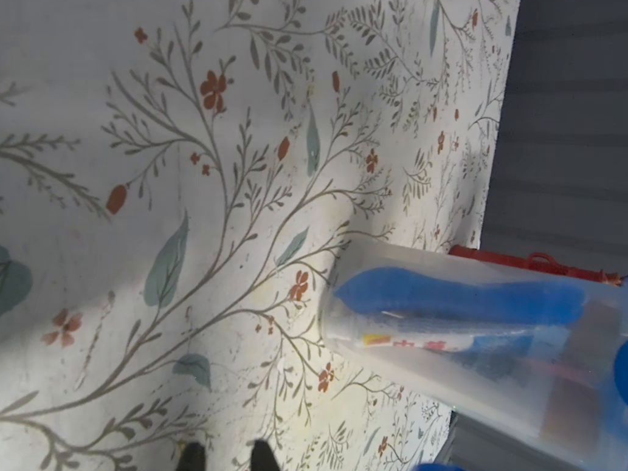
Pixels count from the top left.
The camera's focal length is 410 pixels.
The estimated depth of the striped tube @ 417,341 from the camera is 22cm.
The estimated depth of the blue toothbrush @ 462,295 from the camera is 22cm.
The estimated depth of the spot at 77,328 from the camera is 11cm.
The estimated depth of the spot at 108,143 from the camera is 11cm.
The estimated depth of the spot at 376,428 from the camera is 36cm.
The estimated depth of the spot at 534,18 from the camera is 56cm.
